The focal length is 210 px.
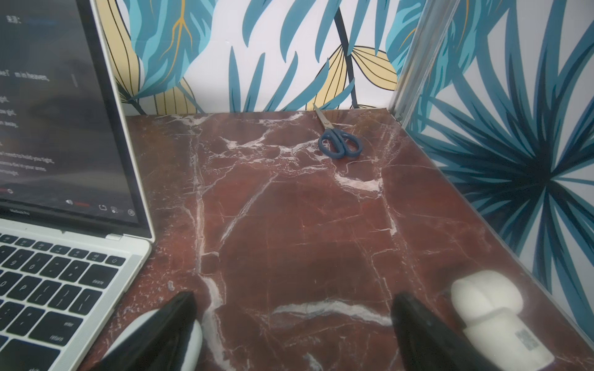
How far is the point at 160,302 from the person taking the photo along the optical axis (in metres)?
0.18

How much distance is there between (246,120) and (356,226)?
263 millimetres

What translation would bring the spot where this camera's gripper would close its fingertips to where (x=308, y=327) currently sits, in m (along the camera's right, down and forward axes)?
(0.013, 0.061, 0.076)

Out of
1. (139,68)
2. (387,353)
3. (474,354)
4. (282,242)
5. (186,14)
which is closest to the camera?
(474,354)

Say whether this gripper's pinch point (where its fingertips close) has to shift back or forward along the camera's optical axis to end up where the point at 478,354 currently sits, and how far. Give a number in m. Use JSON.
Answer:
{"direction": "back", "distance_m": 0.034}

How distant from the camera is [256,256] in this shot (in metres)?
0.21

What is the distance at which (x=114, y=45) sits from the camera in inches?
13.36

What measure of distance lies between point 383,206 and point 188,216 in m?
0.23

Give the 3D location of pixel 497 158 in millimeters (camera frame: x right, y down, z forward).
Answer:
(286, -31, 289)

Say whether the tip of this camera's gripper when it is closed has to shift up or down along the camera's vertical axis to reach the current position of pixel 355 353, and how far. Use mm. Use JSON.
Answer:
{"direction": "down", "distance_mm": 73}

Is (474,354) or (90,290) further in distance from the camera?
(90,290)

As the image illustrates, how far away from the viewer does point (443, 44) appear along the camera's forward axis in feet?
1.20

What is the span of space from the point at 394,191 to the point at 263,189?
0.572ft

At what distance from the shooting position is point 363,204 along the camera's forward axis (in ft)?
0.85

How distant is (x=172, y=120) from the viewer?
376 mm

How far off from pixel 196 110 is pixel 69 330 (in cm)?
35.7

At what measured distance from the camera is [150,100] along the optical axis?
1.304ft

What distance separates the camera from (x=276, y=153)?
1.059ft

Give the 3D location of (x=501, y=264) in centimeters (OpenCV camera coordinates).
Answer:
(21.5, 7.8, 21.3)

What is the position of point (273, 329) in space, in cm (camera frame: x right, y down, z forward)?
(-1.5, 11.1, 17.0)

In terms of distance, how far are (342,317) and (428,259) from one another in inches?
4.36

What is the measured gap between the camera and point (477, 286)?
167 mm

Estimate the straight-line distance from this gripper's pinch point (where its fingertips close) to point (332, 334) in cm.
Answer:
10.3

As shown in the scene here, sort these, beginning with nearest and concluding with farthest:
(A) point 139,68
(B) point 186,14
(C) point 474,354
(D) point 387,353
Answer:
(C) point 474,354, (D) point 387,353, (B) point 186,14, (A) point 139,68

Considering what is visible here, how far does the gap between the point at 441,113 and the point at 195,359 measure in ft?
1.55

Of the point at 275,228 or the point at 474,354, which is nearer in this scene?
the point at 474,354

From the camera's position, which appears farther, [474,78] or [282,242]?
[474,78]
